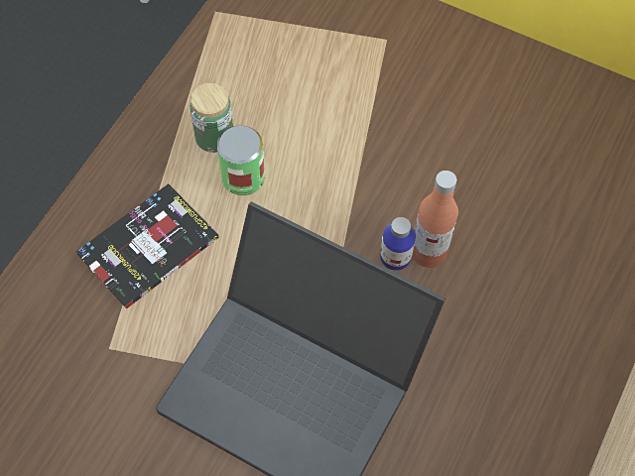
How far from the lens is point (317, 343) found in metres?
1.590

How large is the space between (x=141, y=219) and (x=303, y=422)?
44.1 centimetres

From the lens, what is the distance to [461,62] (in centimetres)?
186.8

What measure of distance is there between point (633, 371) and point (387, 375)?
379mm

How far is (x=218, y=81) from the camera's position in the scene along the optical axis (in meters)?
1.840

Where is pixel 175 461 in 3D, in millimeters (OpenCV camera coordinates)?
(-212, 333, 1517)

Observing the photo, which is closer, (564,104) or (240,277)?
(240,277)

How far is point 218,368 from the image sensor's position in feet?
5.155

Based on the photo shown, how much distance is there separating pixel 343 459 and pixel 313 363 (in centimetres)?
15.8

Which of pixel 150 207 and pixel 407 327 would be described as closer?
pixel 407 327

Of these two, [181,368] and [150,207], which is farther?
[150,207]

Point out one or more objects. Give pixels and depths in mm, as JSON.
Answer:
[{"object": "bottle", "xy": [436, 222], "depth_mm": 1544}, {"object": "jar", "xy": [209, 114], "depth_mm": 1666}]

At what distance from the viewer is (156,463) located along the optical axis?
1515 mm

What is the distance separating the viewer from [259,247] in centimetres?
154.0

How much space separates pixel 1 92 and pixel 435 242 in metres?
1.722

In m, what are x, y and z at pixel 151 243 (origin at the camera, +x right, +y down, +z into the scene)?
(-0.273, 0.009, 1.673)

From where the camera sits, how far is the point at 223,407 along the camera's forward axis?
154.3 cm

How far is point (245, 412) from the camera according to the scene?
154.0 cm
